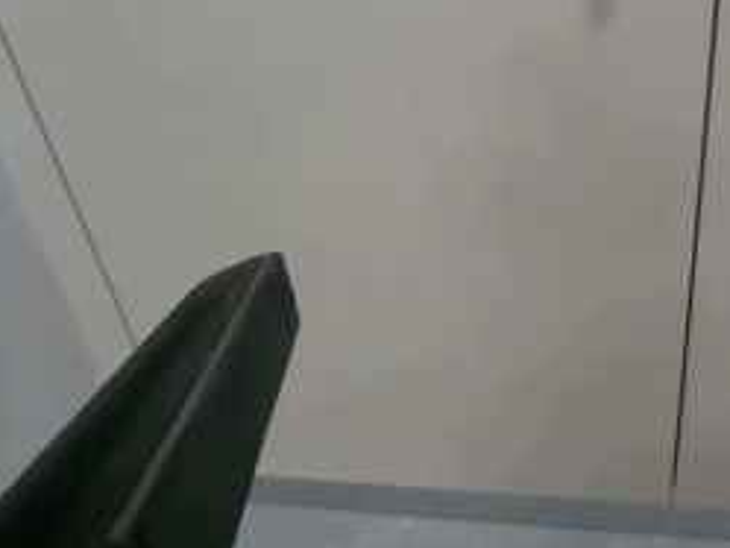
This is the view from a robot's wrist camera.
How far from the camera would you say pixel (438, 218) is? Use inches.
23.0 in.
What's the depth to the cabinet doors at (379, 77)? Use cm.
53.0 cm.
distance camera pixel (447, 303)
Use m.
0.626 m.
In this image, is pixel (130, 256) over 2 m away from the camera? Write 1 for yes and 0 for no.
0
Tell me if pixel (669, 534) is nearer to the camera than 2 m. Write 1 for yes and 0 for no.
1
